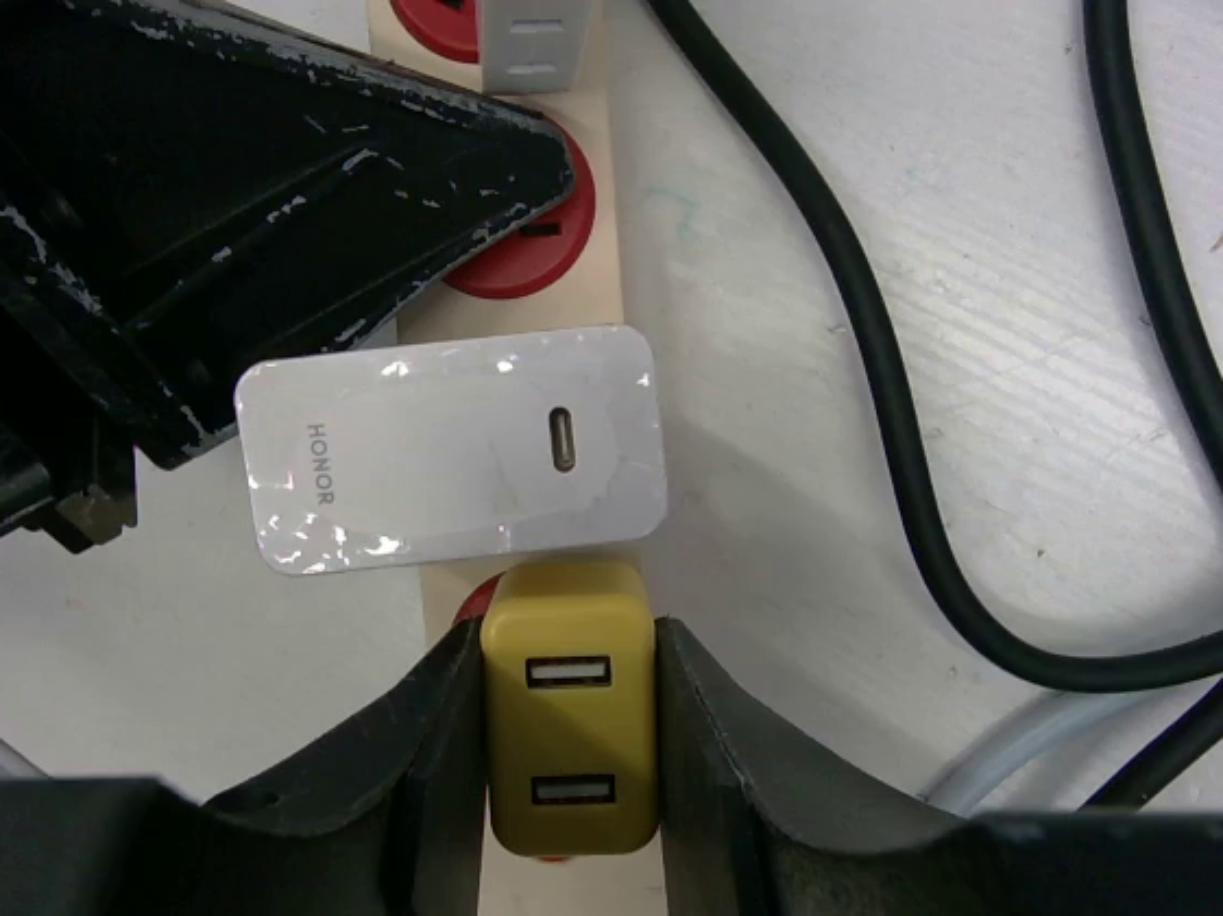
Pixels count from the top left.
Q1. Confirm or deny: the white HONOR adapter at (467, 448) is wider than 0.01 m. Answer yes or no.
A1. yes

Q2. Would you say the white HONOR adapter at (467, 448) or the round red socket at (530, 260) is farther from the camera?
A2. the round red socket

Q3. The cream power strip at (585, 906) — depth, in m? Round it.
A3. 0.17 m

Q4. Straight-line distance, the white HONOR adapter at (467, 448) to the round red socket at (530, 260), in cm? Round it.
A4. 6 cm

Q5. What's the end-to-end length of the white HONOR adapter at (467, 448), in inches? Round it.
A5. 2 in

